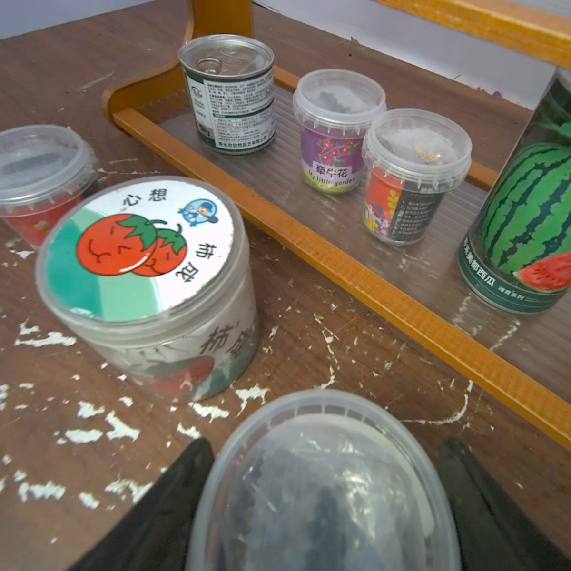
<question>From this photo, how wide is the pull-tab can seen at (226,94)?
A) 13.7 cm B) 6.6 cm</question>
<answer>B</answer>
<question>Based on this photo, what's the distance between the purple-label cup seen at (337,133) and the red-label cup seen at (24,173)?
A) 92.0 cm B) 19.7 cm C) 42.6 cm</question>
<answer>B</answer>
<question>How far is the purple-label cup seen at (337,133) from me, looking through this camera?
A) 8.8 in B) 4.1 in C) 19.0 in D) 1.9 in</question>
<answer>A</answer>
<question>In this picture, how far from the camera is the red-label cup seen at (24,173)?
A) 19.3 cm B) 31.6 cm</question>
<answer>A</answer>
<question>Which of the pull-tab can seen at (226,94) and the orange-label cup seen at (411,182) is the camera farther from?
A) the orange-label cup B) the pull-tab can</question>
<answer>B</answer>
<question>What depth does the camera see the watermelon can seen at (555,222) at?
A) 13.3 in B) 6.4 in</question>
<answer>B</answer>
